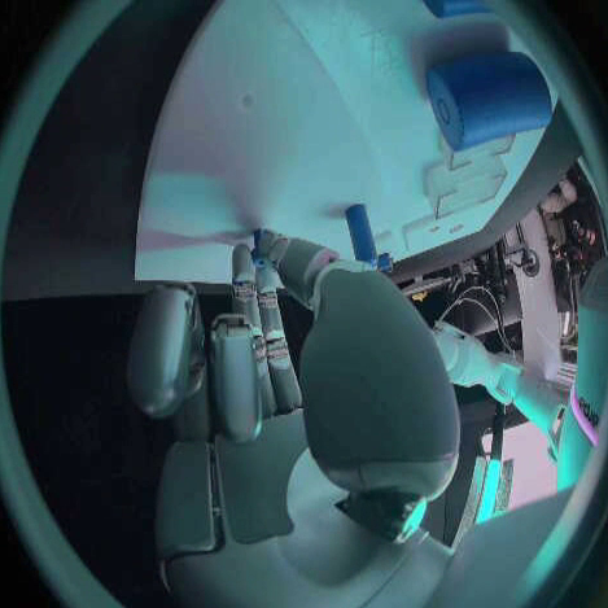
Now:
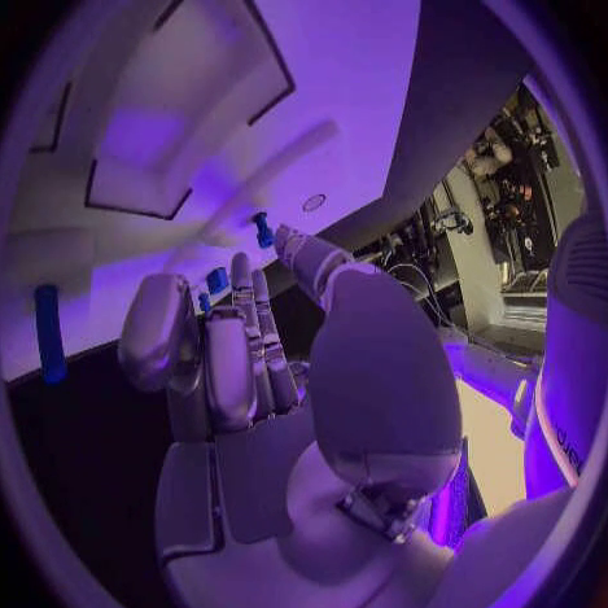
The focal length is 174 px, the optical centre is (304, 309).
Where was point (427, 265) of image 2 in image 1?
[497, 294]
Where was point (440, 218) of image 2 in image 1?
[509, 253]
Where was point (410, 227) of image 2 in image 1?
[486, 257]
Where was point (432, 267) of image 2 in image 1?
[502, 297]
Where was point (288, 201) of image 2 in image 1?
[445, 224]
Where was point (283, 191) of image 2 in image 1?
[449, 218]
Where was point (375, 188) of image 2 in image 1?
[478, 224]
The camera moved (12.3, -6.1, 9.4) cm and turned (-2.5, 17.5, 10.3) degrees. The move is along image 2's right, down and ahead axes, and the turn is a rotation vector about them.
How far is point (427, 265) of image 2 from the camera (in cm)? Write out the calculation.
Same point in image 1: (497, 294)
Lens distortion: too large to triangulate
Depth ≈ 48.9 cm
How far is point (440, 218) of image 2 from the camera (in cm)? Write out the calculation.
Same point in image 1: (509, 253)
Lens distortion: too large to triangulate
Depth ≈ 102.3 cm
